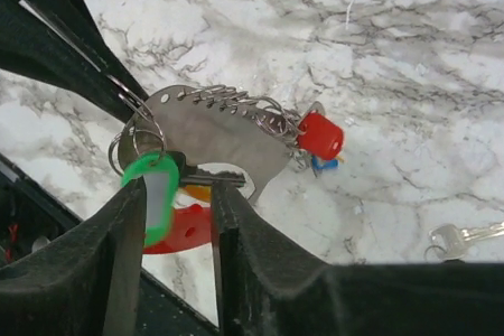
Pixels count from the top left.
(1) Which direction, left or right, in the image should the green tag at (157, 167) be carried to place it onto the silver key at (450, 240)?
[1] right [2] left
Solution: [1] right
(2) If the silver key at (450, 240) is tapped gently on its left side as the camera sees it, so it shifts a bit, are the green tag at (157, 167) and the silver key at (450, 240) closer together or further apart afterwards?
[1] further apart [2] closer together
Solution: [1] further apart
(3) Someone says the silver key at (450, 240) is nearer to the camera than the green tag at (157, 167). Are they right?
[1] yes [2] no
Solution: [2] no
(4) Using a camera frame where z increases straight out from the lens, is the z value of the silver key at (450, 240) smaller than that of the green tag at (157, 167)?
[1] no [2] yes
Solution: [1] no
